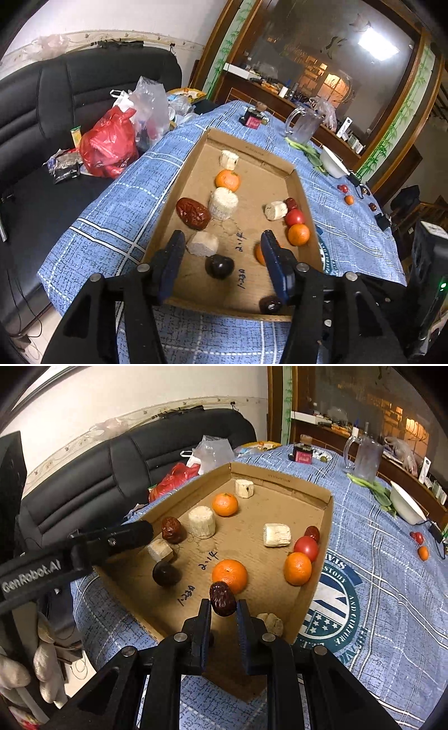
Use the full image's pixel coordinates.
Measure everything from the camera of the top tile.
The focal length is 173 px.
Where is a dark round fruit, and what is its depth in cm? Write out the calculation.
Position in the image: (219, 266)
Opposite edges: (204, 262), (233, 271)
Span in the image = √((233 - 204)² + (271 - 262)²) = 30 px
Physical span ≈ 2.9 cm
Depth = focal length × physical span / span in the image = 173 × 2.9 / 30 = 16.7 cm
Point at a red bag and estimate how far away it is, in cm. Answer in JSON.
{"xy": [109, 148], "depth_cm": 49.1}
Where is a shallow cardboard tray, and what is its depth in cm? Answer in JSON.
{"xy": [283, 162], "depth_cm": 35.1}
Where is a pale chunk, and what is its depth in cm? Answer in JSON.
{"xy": [202, 244], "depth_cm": 15.8}
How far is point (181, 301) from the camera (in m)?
0.11
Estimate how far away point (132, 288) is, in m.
0.06
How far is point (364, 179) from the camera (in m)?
1.08
